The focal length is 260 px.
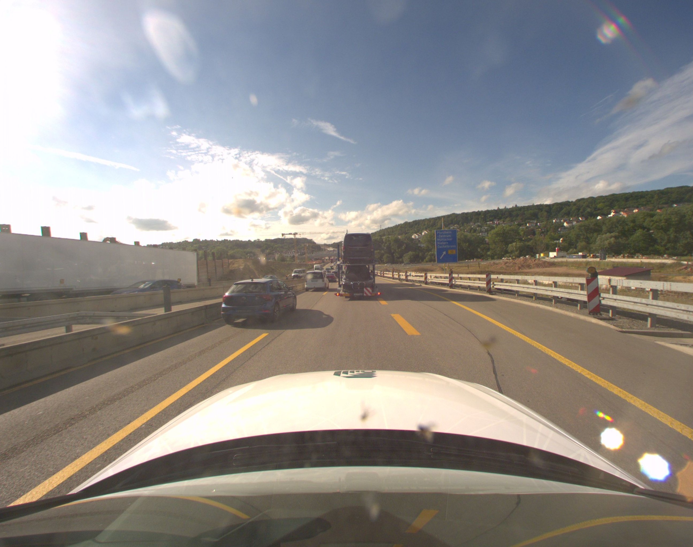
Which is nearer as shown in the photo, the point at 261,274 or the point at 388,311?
the point at 388,311

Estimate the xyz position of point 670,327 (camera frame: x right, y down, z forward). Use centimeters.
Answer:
(775, 132, 628)

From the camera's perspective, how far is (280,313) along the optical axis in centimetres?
969

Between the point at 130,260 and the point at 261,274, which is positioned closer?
the point at 130,260

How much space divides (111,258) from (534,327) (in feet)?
78.6

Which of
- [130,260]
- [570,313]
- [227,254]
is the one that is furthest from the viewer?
[227,254]

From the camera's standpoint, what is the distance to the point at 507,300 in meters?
12.5

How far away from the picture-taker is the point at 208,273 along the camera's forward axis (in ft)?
154

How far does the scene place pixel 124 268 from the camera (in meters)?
18.6

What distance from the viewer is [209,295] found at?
62.3 ft

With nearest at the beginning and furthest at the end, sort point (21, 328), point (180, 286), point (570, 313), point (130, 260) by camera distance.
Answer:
point (21, 328), point (570, 313), point (180, 286), point (130, 260)

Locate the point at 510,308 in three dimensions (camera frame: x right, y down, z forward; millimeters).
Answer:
(6044, 1369, 9847)

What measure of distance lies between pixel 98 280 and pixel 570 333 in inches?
950

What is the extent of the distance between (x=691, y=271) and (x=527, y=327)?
90.9m

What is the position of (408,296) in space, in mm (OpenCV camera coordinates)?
(3439, 1451, 15618)

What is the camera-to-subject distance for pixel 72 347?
4661 mm

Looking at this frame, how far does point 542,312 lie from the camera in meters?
8.75

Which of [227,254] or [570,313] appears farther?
[227,254]

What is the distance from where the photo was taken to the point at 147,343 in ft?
20.2

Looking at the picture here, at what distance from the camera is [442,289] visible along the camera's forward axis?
19.8 m

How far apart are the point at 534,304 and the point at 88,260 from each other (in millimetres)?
24657

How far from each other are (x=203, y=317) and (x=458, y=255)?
21.1m

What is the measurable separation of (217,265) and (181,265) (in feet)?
94.0
